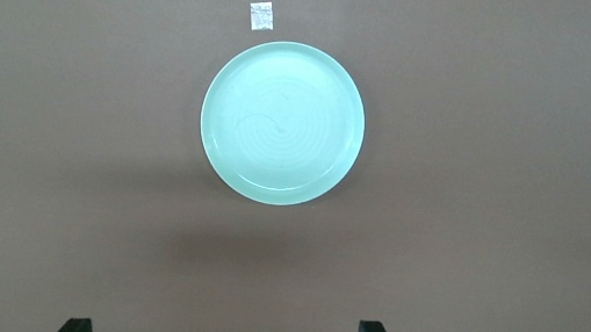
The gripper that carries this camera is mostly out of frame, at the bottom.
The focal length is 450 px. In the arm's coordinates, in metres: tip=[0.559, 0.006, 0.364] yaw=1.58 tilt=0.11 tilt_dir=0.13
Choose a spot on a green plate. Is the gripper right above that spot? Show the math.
Green plate: pixel (281, 122)
Where the gripper would land: (242, 153)
Error right in the image ≈ 0.044 m
Error up in the image ≈ 0.036 m
Image right, in the arm's axes = (cos(yaw), sin(yaw)) = (cos(1.58), sin(1.58)) = (-0.009, 1.000)
Image up, in the arm's axes = (-sin(yaw), cos(yaw)) = (-1.000, -0.009)
Move = error right × image right + error up × image up = 0.044 × (-0.009, 1.000) + 0.036 × (-1.000, -0.009) = (-0.036, 0.044) m
Goal = tip + move = (0.559, 0.006) + (-0.036, 0.044) = (0.523, 0.050) m
Distance to move = √((-0.036)² + 0.044²) = 0.057 m
Lined up (within 0.02 m)? 0.057 ≥ 0.02, so no
